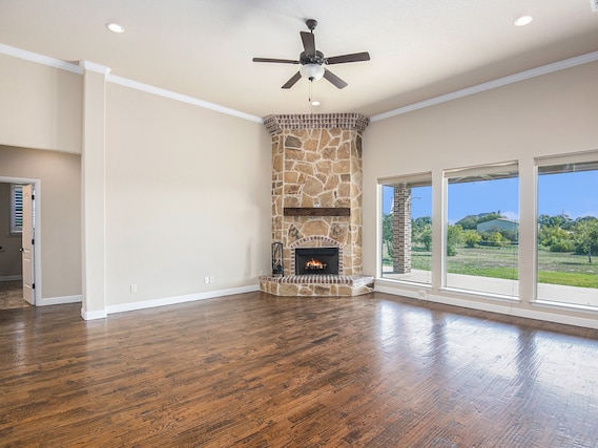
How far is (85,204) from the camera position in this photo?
478 centimetres

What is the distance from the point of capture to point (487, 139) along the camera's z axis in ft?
16.5

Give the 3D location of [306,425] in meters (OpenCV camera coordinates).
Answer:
(0.05, 1.37, 2.18)

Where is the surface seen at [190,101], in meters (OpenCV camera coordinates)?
(-1.92, -2.19, 5.84)

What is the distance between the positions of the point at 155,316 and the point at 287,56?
13.7ft

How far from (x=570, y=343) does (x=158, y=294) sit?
582cm

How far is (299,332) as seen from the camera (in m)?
4.12

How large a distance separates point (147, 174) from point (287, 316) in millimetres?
3246

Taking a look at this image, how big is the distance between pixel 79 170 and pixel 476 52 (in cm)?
673

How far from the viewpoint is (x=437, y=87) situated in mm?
5162

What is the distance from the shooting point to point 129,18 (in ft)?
11.7

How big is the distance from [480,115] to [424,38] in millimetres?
2010

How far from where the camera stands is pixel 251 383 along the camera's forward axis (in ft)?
9.13

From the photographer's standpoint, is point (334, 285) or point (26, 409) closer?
point (26, 409)

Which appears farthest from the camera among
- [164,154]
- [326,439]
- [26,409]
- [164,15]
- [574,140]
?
[164,154]

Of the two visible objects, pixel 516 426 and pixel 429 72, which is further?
pixel 429 72

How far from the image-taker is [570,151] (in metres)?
4.21

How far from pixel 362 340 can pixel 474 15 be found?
380 centimetres

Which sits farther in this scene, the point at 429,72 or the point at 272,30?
the point at 429,72

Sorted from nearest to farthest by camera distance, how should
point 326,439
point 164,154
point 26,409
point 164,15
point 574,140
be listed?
point 326,439
point 26,409
point 164,15
point 574,140
point 164,154

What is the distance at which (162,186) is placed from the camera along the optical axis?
5.58m

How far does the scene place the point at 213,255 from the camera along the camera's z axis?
620cm

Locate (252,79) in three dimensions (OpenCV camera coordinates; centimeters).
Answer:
(-70, -222, 496)
